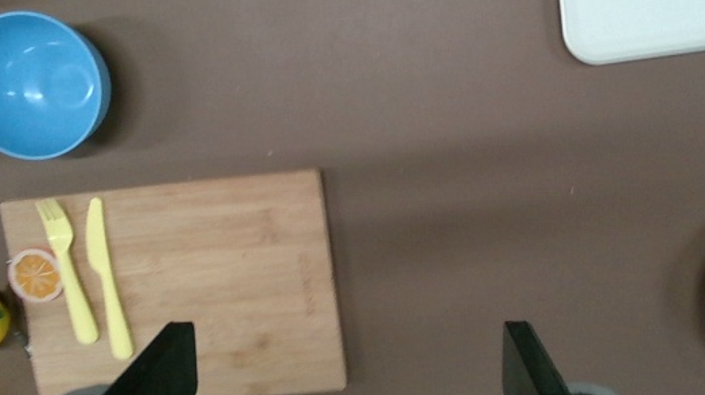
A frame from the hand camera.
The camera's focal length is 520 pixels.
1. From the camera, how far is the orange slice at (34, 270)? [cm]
about 53.1 centimetres
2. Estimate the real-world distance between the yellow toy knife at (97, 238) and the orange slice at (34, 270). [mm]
about 76 millimetres
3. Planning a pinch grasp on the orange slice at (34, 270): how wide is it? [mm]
about 54 millimetres
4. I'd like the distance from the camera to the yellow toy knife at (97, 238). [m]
about 0.526 metres
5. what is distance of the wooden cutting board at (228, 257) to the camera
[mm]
about 529 millimetres
